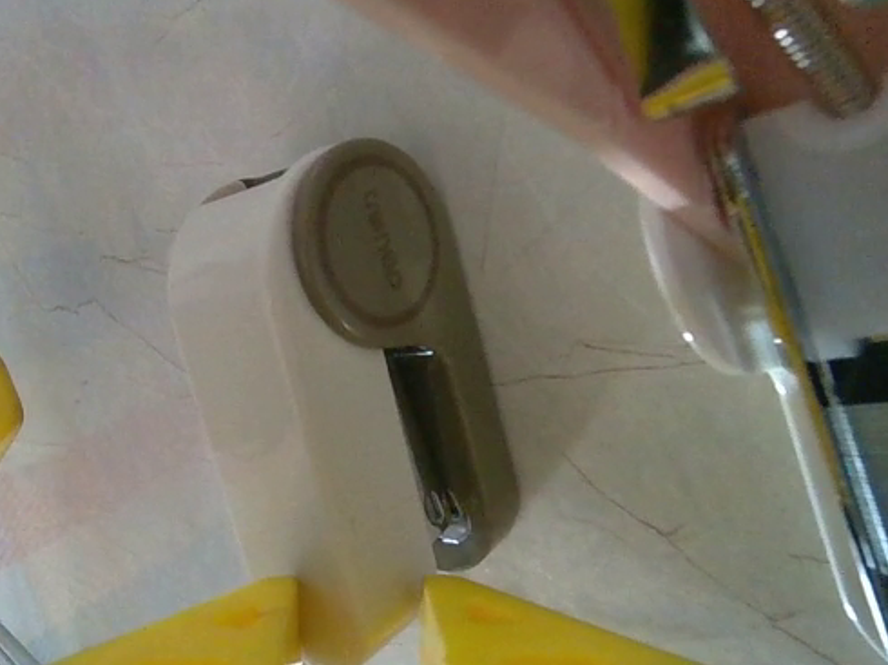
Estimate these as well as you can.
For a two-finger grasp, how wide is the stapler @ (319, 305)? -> 1.5 inches
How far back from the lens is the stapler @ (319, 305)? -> 3.2 inches
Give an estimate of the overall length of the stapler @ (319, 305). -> 2.2 inches
